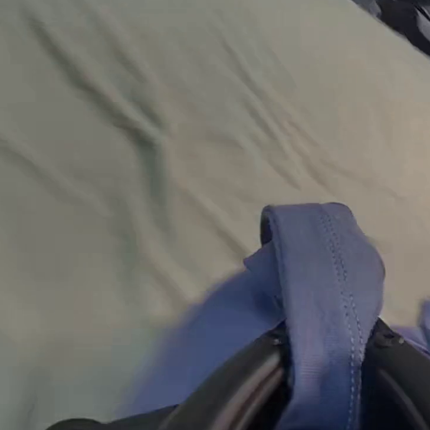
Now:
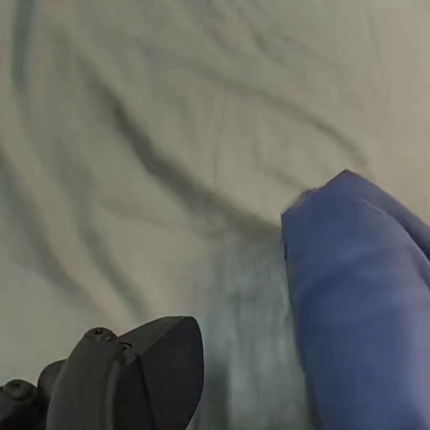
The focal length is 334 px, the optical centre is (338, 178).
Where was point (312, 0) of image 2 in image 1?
[339, 119]
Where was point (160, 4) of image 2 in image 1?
[238, 150]
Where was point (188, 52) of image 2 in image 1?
[265, 190]
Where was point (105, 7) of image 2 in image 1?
[202, 158]
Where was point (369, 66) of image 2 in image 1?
[385, 170]
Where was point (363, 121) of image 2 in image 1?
[383, 221]
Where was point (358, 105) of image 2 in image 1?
[379, 208]
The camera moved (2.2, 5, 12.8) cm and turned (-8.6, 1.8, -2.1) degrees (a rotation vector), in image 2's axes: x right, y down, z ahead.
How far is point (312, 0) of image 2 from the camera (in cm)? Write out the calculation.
In image 1: (339, 119)
Lens distortion: too large to triangulate
Depth ≈ 38.0 cm
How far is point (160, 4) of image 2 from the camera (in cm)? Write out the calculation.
In image 1: (238, 150)
Lens distortion: too large to triangulate
Depth ≈ 21.7 cm
